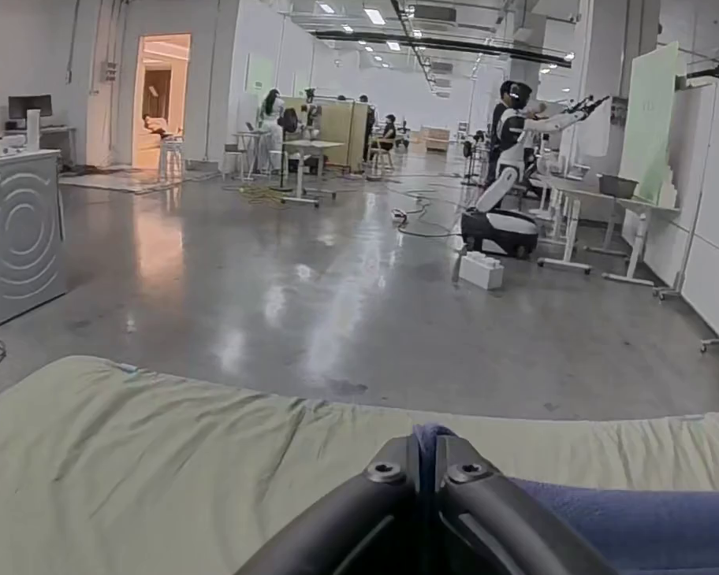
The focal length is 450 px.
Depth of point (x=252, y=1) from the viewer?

~5.937 meters

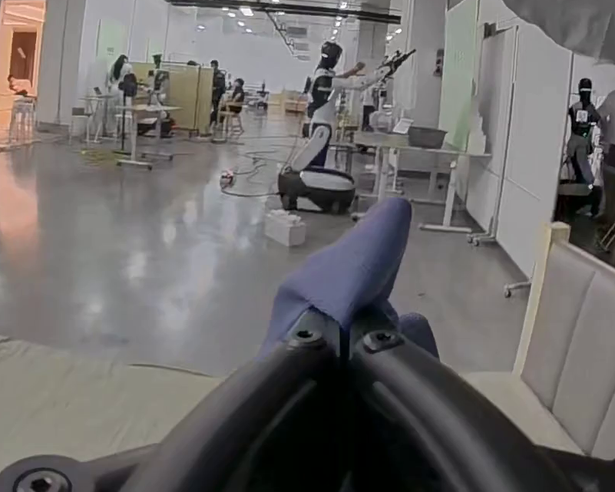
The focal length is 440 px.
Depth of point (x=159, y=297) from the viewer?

~2.276 meters

